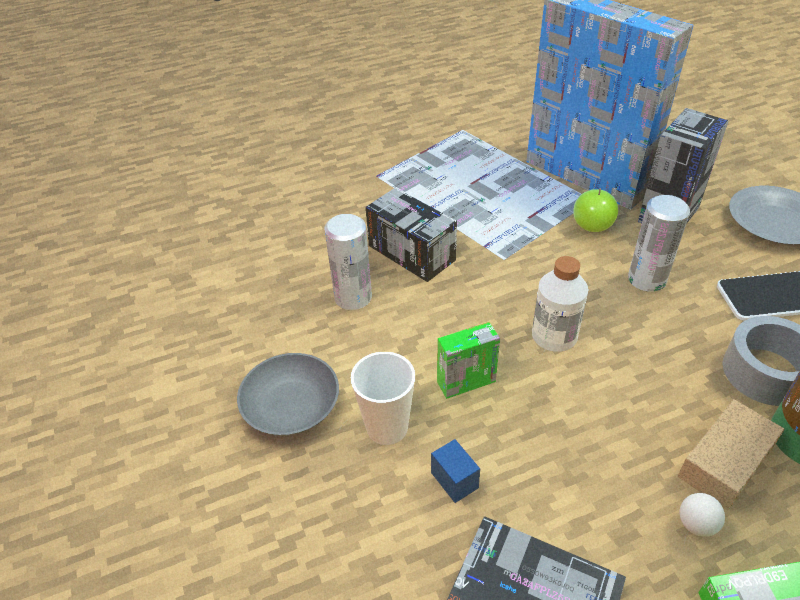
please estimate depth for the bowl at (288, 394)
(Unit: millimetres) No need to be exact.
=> 862 mm.
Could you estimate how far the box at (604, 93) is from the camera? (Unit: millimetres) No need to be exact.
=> 1020 mm.
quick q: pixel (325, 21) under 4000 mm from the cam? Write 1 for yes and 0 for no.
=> 1
